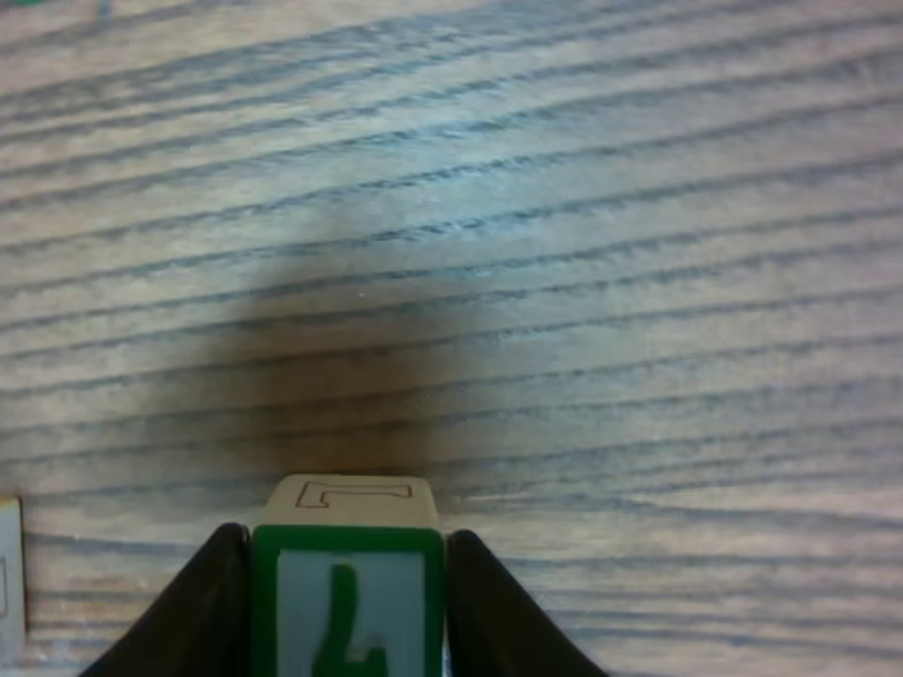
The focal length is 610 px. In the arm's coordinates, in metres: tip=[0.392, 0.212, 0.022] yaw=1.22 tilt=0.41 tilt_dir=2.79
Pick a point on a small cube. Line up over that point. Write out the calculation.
Small cube: pixel (347, 536)
Spot straight below the gripper: (363, 560)
Offset right in the picture ≈ -0.002 m
Offset up in the picture ≈ 0.009 m
Picture right, in the arm's axes = (cos(yaw), sin(yaw)) = (cos(1.22), sin(1.22)) = (0.344, 0.939)
Picture up, in the arm's axes = (-sin(yaw), cos(yaw)) = (-0.939, 0.344)
Move = offset right · picture right + offset up · picture up = -0.002 · (0.344, 0.939) + 0.009 · (-0.939, 0.344) = (-0.009, 0.001) m
Goal = tip + move = (0.392, 0.212) + (-0.009, 0.001) = (0.383, 0.213) m
Distance to move = √((-0.009)² + 0.001²) = 0.009 m
Already lined up (within 0.02 m)? 0.009 < 0.02, so yes
